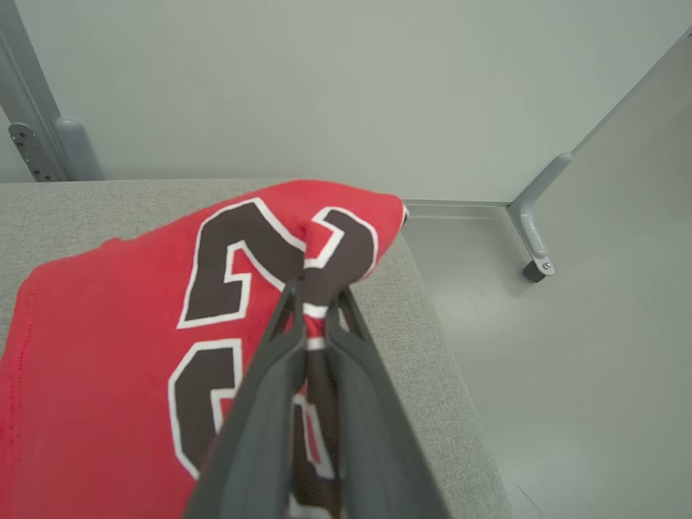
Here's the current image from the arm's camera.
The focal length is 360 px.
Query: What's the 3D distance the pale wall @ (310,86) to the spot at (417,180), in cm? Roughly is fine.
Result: about 37 cm
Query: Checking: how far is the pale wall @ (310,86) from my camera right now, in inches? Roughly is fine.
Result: about 23 in
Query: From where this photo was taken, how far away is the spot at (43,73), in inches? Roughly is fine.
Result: about 17 in
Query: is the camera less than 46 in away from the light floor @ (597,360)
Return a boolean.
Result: true
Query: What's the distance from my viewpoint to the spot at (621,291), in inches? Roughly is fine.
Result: about 37 in
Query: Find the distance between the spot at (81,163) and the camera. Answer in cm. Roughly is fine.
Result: about 56 cm
